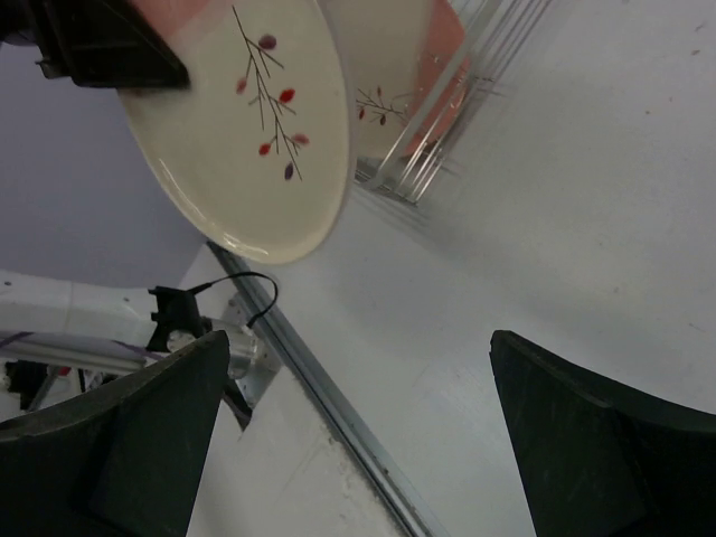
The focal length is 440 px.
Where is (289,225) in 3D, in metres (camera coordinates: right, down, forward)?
(-0.047, -0.029, 0.278)

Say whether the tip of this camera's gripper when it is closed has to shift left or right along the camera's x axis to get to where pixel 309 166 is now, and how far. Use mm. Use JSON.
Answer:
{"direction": "left", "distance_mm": 28}

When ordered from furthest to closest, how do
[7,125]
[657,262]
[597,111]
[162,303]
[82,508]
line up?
[7,125], [162,303], [597,111], [657,262], [82,508]

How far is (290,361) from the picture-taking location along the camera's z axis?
614mm

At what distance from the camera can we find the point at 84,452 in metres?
0.073

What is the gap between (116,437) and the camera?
8.2cm

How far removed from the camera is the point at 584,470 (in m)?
0.086

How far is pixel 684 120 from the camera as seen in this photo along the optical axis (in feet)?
1.252

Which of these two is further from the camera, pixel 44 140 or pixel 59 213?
pixel 59 213

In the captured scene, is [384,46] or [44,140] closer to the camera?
[384,46]

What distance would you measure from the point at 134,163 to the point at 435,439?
0.667m

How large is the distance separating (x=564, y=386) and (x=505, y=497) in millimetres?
343

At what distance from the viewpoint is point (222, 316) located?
76.3 centimetres

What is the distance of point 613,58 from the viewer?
1.457 feet

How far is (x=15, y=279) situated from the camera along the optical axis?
47.7 centimetres

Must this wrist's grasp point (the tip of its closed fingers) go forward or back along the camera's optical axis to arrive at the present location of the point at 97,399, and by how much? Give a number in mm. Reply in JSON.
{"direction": "back", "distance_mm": 61}

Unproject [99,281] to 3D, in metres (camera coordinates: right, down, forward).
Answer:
(-0.498, 0.019, 0.821)

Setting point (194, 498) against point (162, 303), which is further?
point (162, 303)

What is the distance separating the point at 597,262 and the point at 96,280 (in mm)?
828

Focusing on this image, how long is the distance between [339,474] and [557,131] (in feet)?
1.457

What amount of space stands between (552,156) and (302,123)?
32.1 cm

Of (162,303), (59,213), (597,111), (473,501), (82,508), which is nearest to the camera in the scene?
(82,508)

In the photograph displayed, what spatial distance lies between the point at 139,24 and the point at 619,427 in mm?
316

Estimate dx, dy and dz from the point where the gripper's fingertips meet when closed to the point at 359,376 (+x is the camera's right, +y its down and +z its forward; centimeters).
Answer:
(-0.3, 10.3, 38.0)

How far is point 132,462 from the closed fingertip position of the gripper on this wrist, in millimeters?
77

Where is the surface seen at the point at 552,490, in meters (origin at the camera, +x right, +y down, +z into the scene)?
(0.044, 0.051, 0.101)

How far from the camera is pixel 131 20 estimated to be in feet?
0.863
